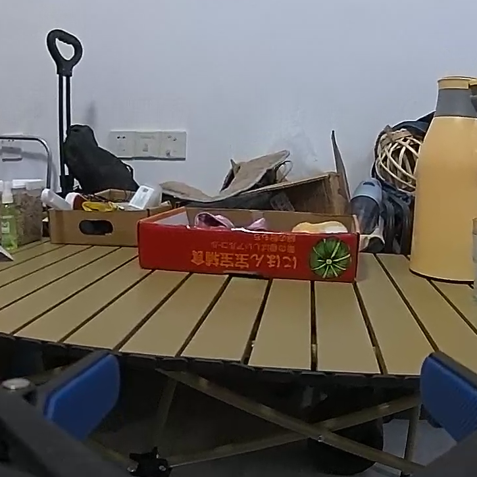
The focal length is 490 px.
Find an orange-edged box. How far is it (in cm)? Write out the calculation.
Location: (170, 239)
Opposite edges: (138, 236), (358, 249)
Apparent size = sqrt((358 - 138)^2 + (249 - 236)^2) = 220 px
Actual size: about 32.4 cm
Distance = focal length * actual size / apparent size = 490 * 32.4 / 220 = 72.2 cm
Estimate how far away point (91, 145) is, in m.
1.288
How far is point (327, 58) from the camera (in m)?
1.413
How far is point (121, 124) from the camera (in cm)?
148.1
